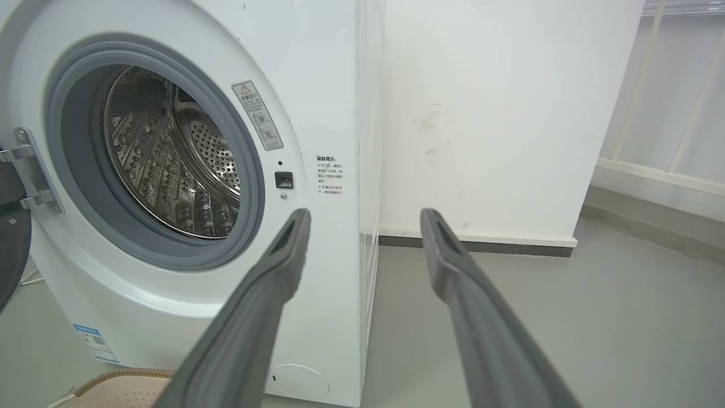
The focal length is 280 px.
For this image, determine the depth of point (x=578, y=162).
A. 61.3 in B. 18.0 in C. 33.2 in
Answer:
C.
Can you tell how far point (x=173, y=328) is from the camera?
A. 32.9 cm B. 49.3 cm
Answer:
B.
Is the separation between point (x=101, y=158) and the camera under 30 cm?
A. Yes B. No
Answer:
B.
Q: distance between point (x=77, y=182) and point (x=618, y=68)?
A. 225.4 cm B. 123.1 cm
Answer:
B.
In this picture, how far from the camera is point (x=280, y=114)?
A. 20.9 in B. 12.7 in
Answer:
B.
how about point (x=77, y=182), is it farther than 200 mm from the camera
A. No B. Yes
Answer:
B.
